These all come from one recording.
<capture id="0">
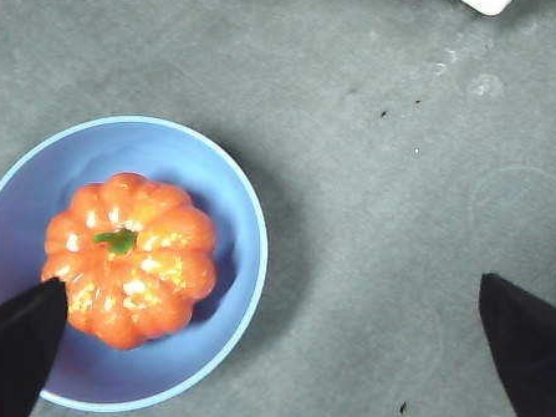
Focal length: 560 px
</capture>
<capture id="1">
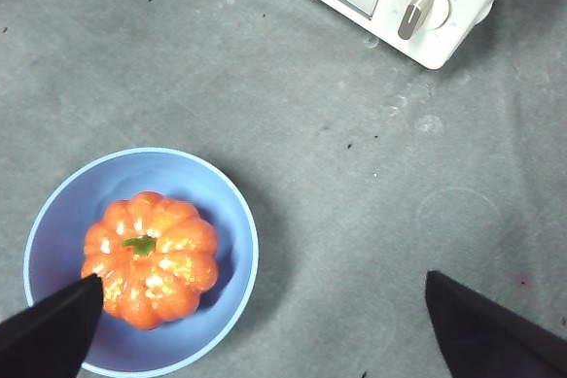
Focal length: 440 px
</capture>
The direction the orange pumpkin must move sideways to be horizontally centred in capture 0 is right.
